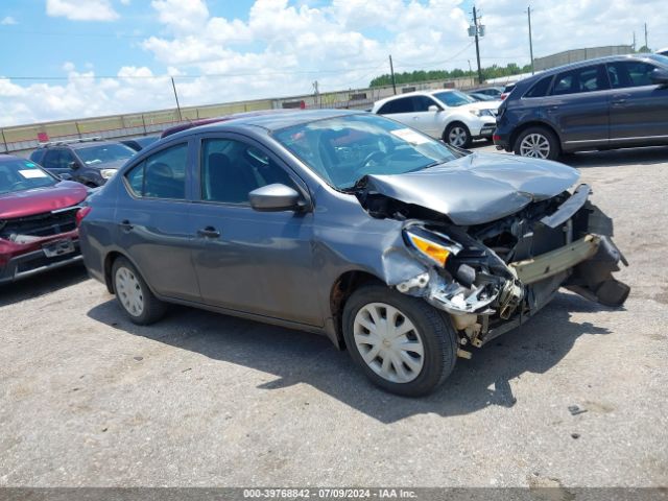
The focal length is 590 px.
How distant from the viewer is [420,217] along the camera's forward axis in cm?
362

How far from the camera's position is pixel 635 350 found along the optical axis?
12.3ft

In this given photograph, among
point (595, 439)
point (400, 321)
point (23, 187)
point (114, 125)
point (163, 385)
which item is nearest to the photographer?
point (595, 439)

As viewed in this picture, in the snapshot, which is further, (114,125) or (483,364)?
(114,125)

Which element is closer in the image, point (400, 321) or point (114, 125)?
point (400, 321)

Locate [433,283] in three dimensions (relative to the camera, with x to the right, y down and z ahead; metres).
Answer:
(0.56, 0.18, 3.27)

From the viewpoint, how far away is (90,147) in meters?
13.7

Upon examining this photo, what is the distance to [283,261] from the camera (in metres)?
3.93

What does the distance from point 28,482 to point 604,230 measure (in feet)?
13.1

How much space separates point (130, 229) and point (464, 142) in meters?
11.8

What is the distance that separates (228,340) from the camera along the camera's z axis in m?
4.90

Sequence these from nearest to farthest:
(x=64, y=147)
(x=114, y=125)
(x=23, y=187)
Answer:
(x=23, y=187) < (x=64, y=147) < (x=114, y=125)

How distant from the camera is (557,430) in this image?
307 centimetres

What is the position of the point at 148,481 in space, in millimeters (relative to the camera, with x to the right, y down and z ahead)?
(-992, 1238, 3148)

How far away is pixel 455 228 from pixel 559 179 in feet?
3.33

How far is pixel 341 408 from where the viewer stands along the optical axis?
3.57 m

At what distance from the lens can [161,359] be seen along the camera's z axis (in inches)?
185

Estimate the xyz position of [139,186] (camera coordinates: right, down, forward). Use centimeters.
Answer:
(-175, -58, 527)

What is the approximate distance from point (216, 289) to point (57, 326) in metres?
2.34

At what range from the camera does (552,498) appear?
2.62 m

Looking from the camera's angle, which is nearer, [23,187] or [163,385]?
[163,385]

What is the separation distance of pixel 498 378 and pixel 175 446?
78.6 inches

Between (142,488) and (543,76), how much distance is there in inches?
386
